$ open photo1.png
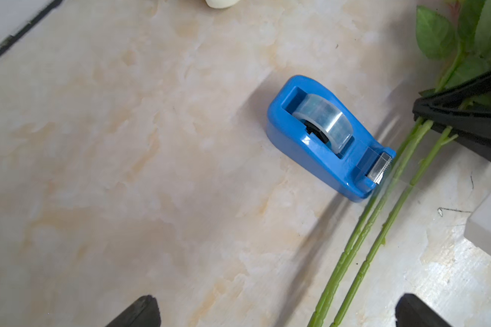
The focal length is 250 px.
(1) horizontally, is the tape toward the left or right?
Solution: right
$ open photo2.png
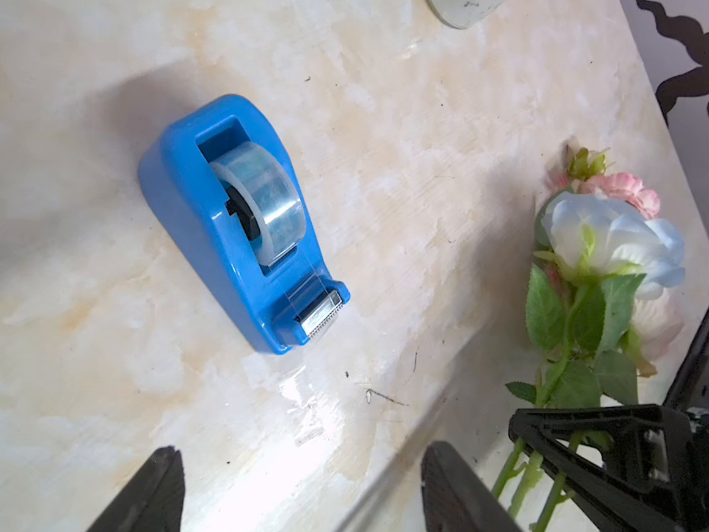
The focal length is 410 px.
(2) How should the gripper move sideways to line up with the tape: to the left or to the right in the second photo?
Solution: left
